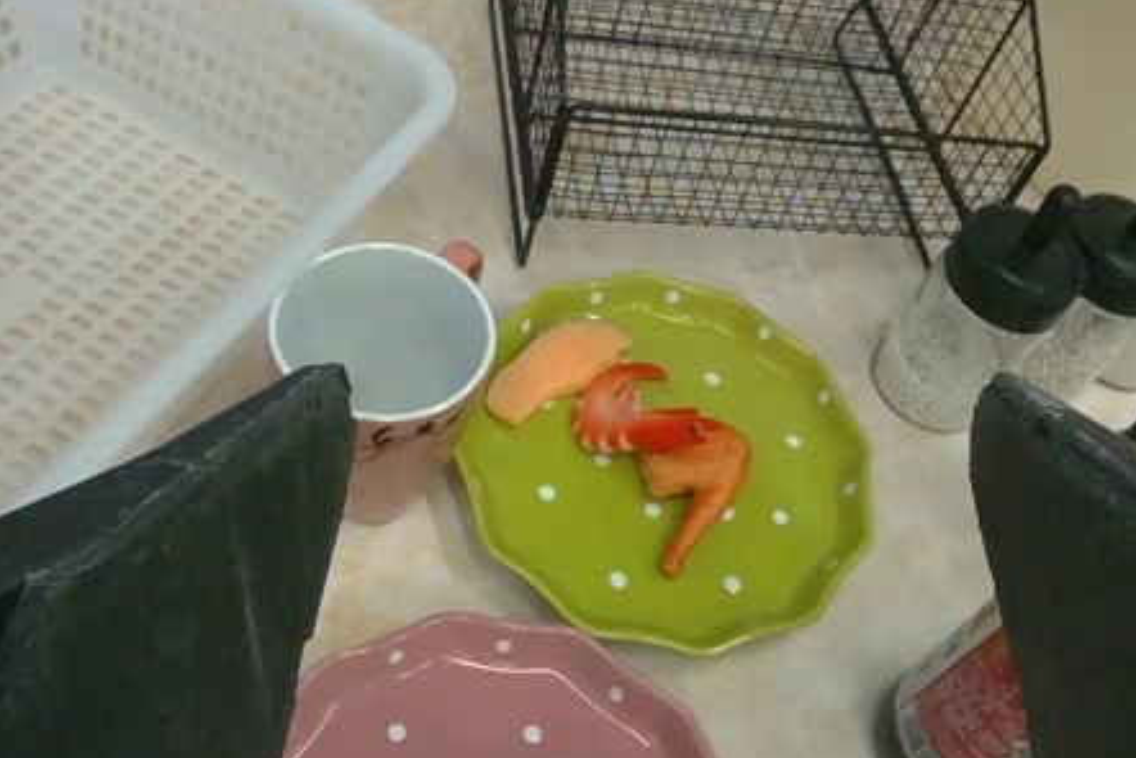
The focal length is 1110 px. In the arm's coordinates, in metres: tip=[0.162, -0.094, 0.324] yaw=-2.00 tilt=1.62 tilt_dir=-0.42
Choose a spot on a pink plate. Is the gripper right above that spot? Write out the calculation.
Pink plate: at (469, 707)
Going straight down, the gripper lands: below the image
Error right in the image: about 0.004 m
Error up in the image: about 0.073 m
Image right, in the arm's axes = (cos(yaw), sin(yaw)) = (cos(-2.00), sin(-2.00)) = (-0.416, -0.909)
Image up, in the arm's axes = (-sin(yaw), cos(yaw)) = (0.909, -0.416)
Move = error right * image right + error up * image up = 0.004 * (-0.416, -0.909) + 0.073 * (0.909, -0.416) = (0.065, -0.034) m
Target = tip + move = (0.162, -0.094) + (0.065, -0.034) = (0.227, -0.128) m
Distance to move = sqrt(0.065^2 + (-0.034)^2) = 0.073 m
Lined up (within 0.02 m)? 0.073 >= 0.02, so no
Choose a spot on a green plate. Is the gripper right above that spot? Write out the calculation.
Green plate: at (574, 528)
Going straight down, the gripper lands: below the image
Error right in the image: about 0.040 m
Error up in the image: about 0.155 m
Image right, in the arm's axes = (cos(yaw), sin(yaw)) = (cos(-2.00), sin(-2.00)) = (-0.416, -0.909)
Image up, in the arm's axes = (-sin(yaw), cos(yaw)) = (0.909, -0.416)
Move = error right * image right + error up * image up = 0.040 * (-0.416, -0.909) + 0.155 * (0.909, -0.416) = (0.124, -0.101) m
Target = tip + move = (0.162, -0.094) + (0.124, -0.101) = (0.286, -0.195) m
Distance to move = sqrt(0.124^2 + (-0.101)^2) = 0.160 m
Lined up (within 0.02 m)? 0.160 >= 0.02, so no
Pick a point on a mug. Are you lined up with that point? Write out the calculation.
Mug: at (386, 314)
Going straight down, the gripper lands: below the image
Error right in the image: about -0.051 m
Error up in the image: about 0.202 m
Image right, in the arm's axes = (cos(yaw), sin(yaw)) = (cos(-2.00), sin(-2.00)) = (-0.416, -0.909)
Image up, in the arm's axes = (-sin(yaw), cos(yaw)) = (0.909, -0.416)
Move = error right * image right + error up * image up = -0.051 * (-0.416, -0.909) + 0.202 * (0.909, -0.416) = (0.205, -0.038) m
Target = tip + move = (0.162, -0.094) + (0.205, -0.038) = (0.367, -0.132) m
Distance to move = sqrt(0.205^2 + (-0.038)^2) = 0.208 m
Lined up (within 0.02 m)? 0.208 >= 0.02, so no
